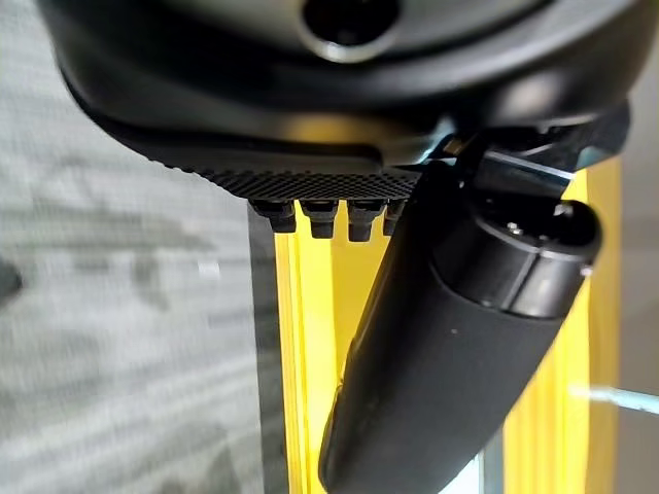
camera-to-spot at pixel (446, 387) distance ... 7.8 cm
camera-to-spot at pixel (21, 347) distance ... 46.6 cm
camera-to-spot at pixel (40, 458) distance ... 47.9 cm
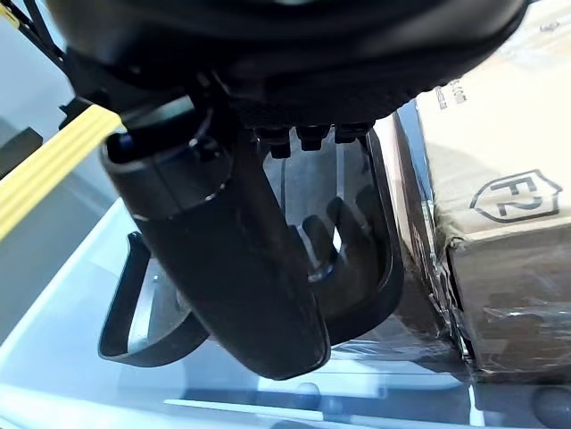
camera-to-spot at pixel (222, 187) distance ... 5.8 cm
camera-to-spot at pixel (250, 257) distance ... 6.8 cm
camera-to-spot at pixel (259, 215) distance ... 6.6 cm
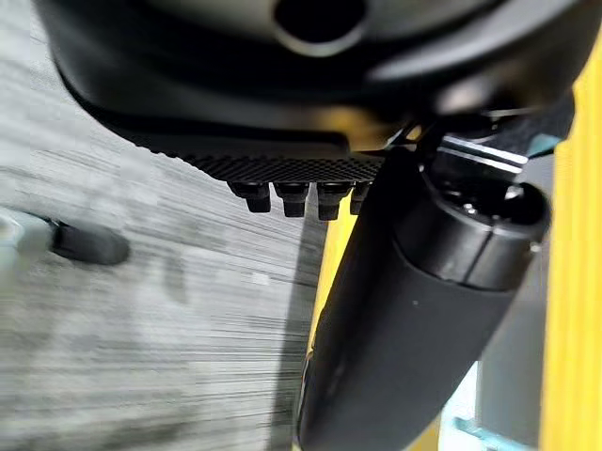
camera-to-spot at pixel (27, 219) distance ... 41.9 cm
camera-to-spot at pixel (12, 348) distance ... 45.9 cm
camera-to-spot at pixel (96, 399) distance ... 52.3 cm
